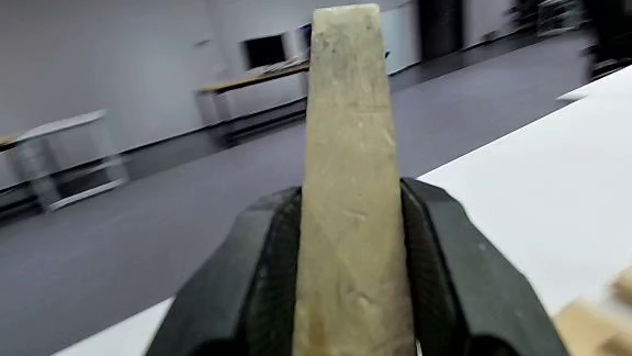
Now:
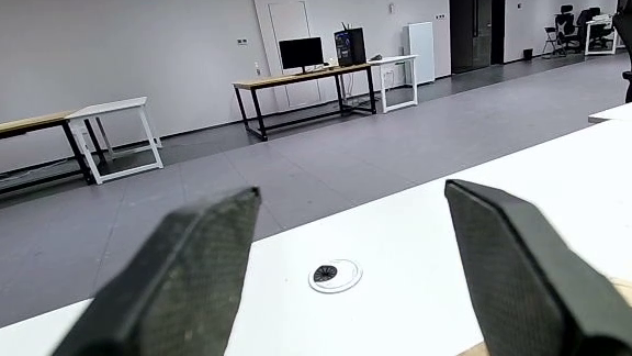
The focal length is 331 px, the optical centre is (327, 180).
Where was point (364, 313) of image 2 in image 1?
hidden
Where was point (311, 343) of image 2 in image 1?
out of view
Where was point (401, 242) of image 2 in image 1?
hidden
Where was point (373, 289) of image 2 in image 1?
hidden
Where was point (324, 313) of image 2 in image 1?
hidden
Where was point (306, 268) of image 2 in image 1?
hidden
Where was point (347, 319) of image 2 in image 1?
hidden
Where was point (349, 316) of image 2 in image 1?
hidden
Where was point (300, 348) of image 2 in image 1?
out of view
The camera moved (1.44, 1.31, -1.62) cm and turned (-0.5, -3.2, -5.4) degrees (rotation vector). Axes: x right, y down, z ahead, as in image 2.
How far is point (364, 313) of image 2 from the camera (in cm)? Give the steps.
Same point in image 1: hidden, so can't triangulate
Depth ~ 30.7 cm
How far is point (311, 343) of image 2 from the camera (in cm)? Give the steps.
Same point in image 1: out of view, so can't triangulate
Depth ~ 28.5 cm
